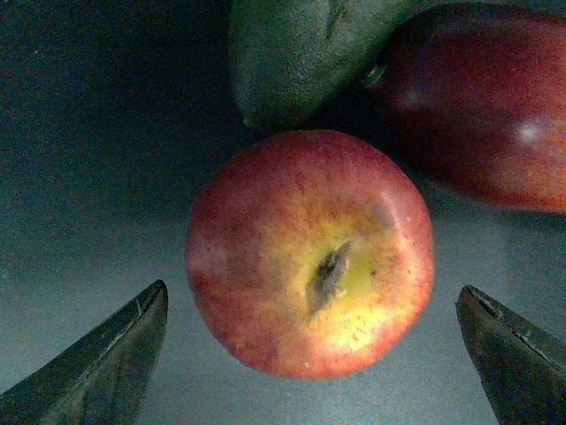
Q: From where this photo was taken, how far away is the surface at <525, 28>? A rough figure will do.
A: 0.10 m.
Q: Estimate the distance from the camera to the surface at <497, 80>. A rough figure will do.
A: 0.10 m.
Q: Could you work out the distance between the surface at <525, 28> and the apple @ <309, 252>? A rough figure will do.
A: 0.09 m.
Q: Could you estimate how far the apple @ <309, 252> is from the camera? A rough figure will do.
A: 0.08 m.
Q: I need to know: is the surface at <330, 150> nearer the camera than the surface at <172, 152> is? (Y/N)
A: Y.
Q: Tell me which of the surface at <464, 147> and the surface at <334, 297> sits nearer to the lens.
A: The surface at <334, 297>.
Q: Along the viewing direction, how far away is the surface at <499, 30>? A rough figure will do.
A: 0.10 m.
